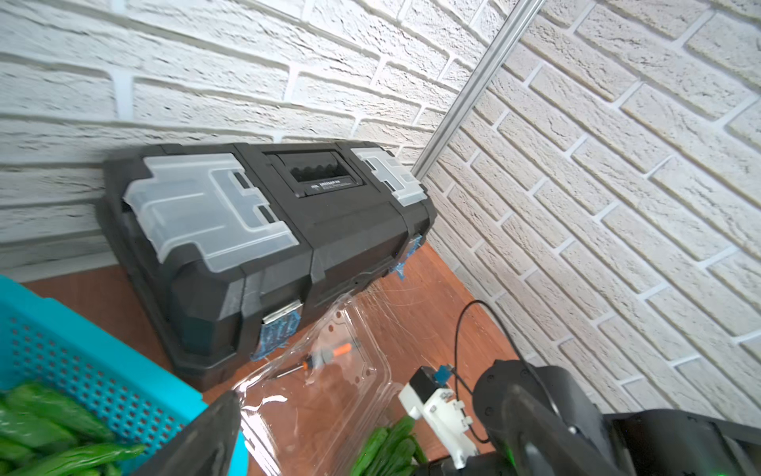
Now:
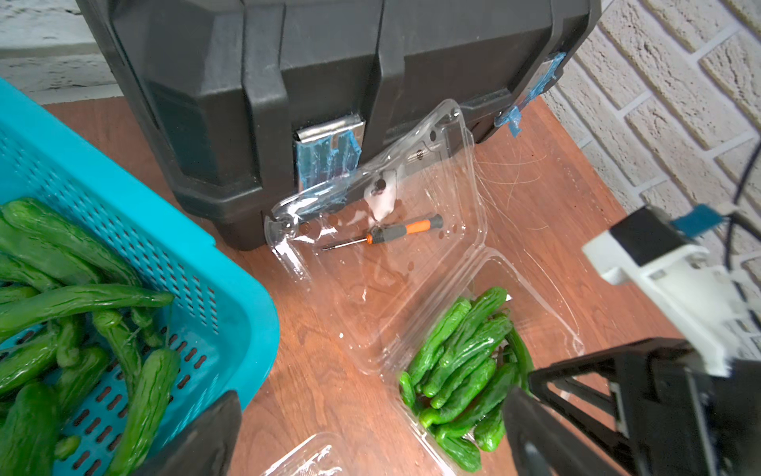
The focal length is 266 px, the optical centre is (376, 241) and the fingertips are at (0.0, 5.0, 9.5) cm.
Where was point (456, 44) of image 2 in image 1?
[353, 256]
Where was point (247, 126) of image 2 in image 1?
[236, 325]
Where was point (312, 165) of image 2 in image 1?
[269, 333]
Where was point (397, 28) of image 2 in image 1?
[320, 260]
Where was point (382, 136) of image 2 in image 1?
[314, 304]
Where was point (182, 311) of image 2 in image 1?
[146, 459]
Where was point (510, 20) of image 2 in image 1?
[383, 234]
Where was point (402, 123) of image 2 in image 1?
[326, 293]
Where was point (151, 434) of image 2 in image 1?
out of view
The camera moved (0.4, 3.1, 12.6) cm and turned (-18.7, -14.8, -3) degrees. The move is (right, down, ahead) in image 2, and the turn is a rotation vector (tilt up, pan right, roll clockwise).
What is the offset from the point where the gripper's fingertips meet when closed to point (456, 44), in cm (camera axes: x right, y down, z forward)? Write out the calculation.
Match in image 1: (353, 256)
Lens distortion: small, but non-square pixels can throw off triangulation
Estimated depth ≈ 16.1 cm
Right of the camera ≈ 4.8 cm
Down from the camera ≈ -11.2 cm
From the fingertips = (right, down, depth) - fingertips = (4.8, -11.2, 16.1) - (0.0, 5.0, 9.5) = (4.8, -16.2, 6.6) cm
Between the fingers? no
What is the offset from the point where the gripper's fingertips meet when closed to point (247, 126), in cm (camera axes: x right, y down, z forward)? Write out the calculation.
Match in image 1: (236, 325)
Lens distortion: small, but non-square pixels can throw off triangulation
Estimated depth ≈ 12.0 cm
Right of the camera ≈ -5.8 cm
Down from the camera ≈ -4.9 cm
From the fingertips = (right, down, depth) - fingertips = (-5.8, -4.9, 12.0) - (0.0, 5.0, 9.5) = (-5.8, -9.9, 2.5) cm
Between the fingers? no
